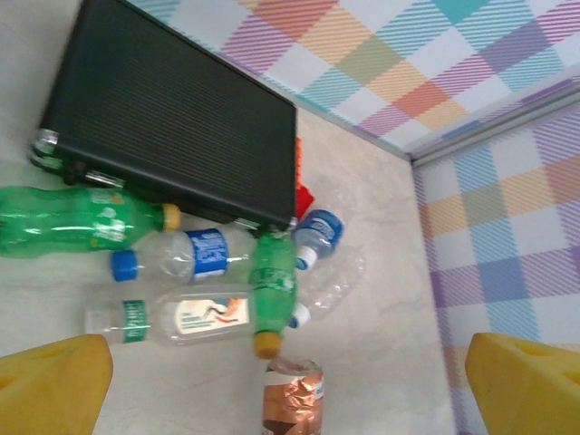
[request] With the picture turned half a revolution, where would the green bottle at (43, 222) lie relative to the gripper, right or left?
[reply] right
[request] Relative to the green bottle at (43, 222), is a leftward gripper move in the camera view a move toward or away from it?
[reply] toward
